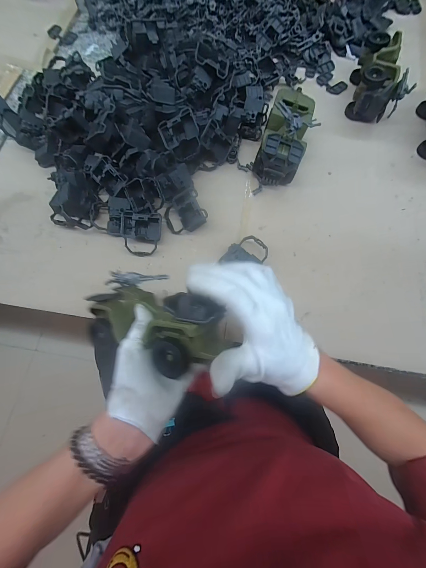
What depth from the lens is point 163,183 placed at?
1.359ft

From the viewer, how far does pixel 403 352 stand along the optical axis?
374mm

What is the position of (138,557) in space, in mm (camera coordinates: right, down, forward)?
(-57, 208, 179)

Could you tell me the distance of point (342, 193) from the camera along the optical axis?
470 millimetres

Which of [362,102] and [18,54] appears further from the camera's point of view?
[18,54]

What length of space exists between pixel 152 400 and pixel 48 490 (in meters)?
0.123

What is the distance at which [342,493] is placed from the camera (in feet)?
0.649

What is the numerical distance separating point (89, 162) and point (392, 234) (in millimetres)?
597

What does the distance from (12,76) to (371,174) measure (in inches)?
33.76

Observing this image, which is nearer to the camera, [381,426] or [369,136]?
[381,426]

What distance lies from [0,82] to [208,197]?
1.924ft

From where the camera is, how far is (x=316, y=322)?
0.386 metres

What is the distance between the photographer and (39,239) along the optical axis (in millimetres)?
442

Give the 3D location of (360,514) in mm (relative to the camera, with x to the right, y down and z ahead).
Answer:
(113, 177, 181)

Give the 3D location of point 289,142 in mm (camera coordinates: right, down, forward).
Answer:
(133, -246, 409)

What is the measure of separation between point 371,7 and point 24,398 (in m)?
1.757

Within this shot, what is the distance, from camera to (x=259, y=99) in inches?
18.90

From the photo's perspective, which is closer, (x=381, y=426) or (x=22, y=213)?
(x=381, y=426)

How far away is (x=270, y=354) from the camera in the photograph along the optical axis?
20.9cm

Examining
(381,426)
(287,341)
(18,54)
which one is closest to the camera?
(287,341)

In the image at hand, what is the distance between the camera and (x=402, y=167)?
47.9 cm

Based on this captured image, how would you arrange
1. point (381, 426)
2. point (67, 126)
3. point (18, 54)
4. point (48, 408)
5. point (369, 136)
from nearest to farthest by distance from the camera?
point (381, 426) < point (67, 126) < point (369, 136) < point (18, 54) < point (48, 408)

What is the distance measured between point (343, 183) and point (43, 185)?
614mm
